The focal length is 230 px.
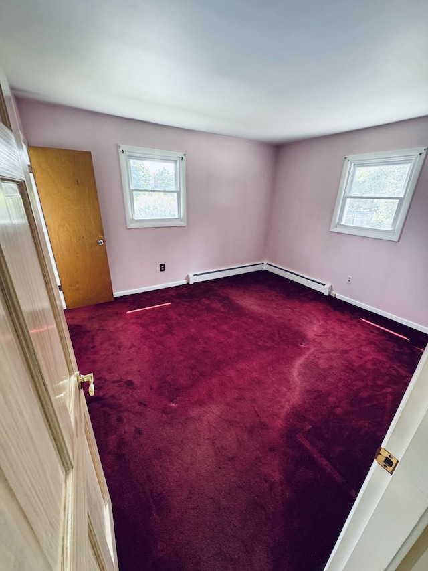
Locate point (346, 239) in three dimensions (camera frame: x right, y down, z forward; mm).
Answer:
(1947, -667, 3438)

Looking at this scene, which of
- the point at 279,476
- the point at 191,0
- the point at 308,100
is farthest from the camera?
the point at 308,100

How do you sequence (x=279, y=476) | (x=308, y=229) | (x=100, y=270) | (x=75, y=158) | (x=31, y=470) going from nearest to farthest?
1. (x=31, y=470)
2. (x=279, y=476)
3. (x=75, y=158)
4. (x=100, y=270)
5. (x=308, y=229)

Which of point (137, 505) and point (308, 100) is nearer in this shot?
point (137, 505)

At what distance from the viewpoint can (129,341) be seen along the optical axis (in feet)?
8.23

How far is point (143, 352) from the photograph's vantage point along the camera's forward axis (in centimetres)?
236

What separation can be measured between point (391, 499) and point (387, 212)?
10.9 feet

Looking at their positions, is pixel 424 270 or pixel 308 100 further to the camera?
pixel 424 270

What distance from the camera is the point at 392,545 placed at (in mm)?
546

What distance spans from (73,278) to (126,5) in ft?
8.83

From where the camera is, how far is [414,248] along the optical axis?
277cm

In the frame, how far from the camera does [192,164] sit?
350cm

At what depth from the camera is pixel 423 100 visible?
2055 millimetres

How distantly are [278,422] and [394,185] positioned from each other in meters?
3.06

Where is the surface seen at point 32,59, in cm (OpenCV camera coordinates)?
(-126, -156, 162)

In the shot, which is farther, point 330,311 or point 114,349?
point 330,311

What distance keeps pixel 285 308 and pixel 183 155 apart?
2629 mm

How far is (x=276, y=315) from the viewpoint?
3.14 m

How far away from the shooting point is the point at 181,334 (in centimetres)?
266

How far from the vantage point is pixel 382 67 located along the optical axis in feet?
5.15

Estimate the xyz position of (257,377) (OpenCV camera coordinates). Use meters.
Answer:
(0.38, 0.82, 2.09)

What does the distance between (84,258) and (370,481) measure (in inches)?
130

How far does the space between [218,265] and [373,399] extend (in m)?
3.02
